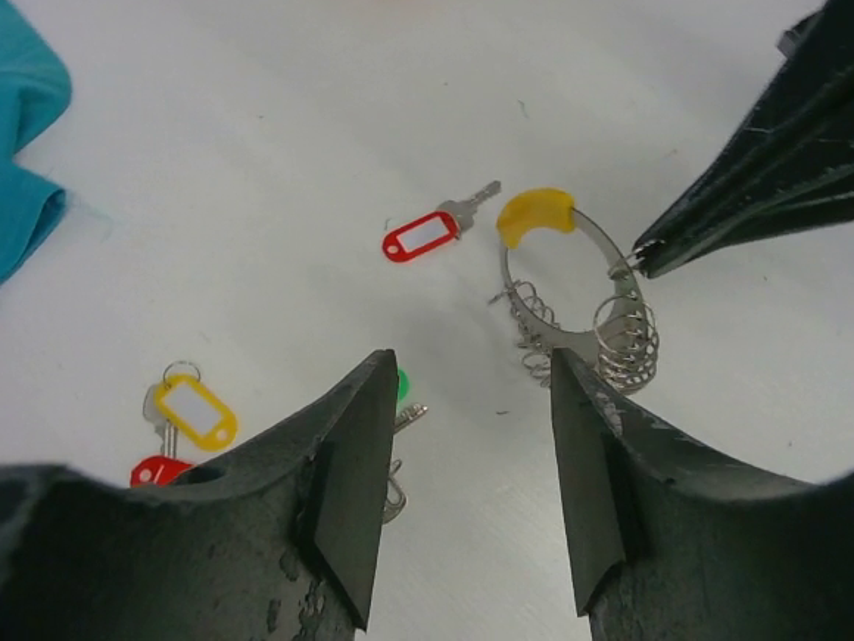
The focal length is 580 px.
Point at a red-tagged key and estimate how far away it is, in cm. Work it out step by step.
Pixel: (430, 232)
Edges: (384, 253), (453, 220)
Span in pixels = √((453 - 384)² + (253 - 220)²) = 76 px
Actual span ≈ 4.8 cm
Distance from the camera = focal length × actual span / span in pixels = 580 × 4.8 / 76 = 36.6 cm
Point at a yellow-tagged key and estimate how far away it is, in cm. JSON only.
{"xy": [187, 404], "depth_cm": 29.2}
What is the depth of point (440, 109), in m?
0.401
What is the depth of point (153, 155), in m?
0.360
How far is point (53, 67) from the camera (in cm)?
37.7
